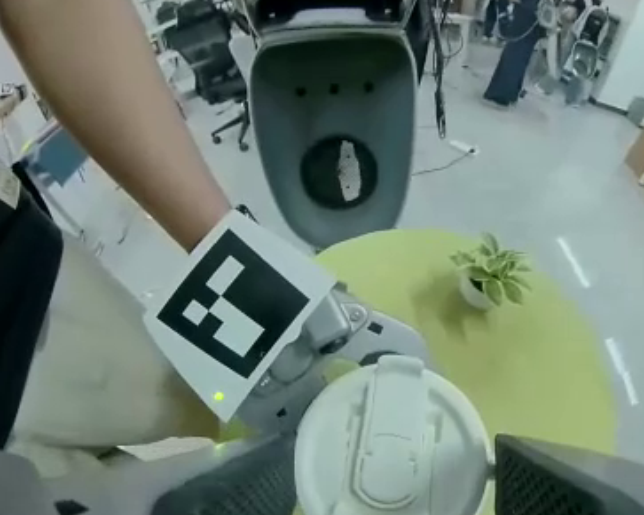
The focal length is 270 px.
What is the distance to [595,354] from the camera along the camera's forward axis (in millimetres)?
216

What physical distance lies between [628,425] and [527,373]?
44.39 inches

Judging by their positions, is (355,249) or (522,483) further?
(355,249)

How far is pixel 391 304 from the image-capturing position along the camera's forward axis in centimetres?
33.5

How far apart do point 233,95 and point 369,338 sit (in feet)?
7.279

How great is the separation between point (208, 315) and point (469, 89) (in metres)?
3.210

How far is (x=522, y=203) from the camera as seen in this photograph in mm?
1285

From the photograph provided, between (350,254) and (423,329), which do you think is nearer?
(423,329)

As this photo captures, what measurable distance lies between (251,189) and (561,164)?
7.233ft

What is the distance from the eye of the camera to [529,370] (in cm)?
23.7

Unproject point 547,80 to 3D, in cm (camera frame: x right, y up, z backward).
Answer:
(285.6, 267.3, -259.6)

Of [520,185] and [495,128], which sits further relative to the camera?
[495,128]

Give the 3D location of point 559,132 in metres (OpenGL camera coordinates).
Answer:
(2.037, 1.278, -1.752)

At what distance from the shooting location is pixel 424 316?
315 mm

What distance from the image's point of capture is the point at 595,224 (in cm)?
109.4

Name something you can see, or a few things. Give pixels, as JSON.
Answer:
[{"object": "white flip-top lid", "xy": [394, 473]}]

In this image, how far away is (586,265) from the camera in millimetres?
956

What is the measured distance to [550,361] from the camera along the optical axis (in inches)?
9.21
